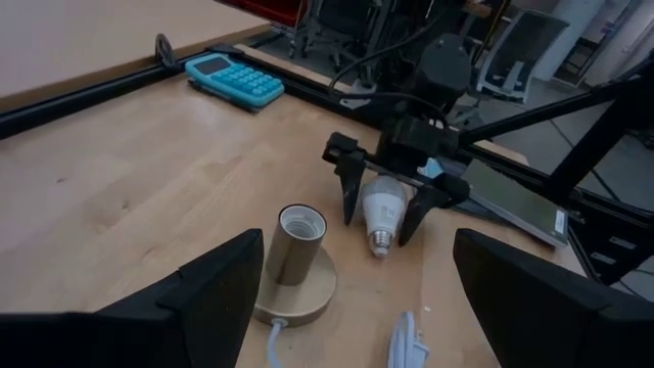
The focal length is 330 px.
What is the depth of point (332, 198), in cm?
44.8
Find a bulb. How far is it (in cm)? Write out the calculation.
Pixel: (384, 194)
Edges: (384, 176), (384, 256)
Span in pixels = 256 - 176 = 80 px
True span ≈ 9.8 cm
Depth = focal length · true span / span in pixels = 330 · 9.8 / 80 = 40.4 cm
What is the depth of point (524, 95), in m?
2.753
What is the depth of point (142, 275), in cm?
29.3
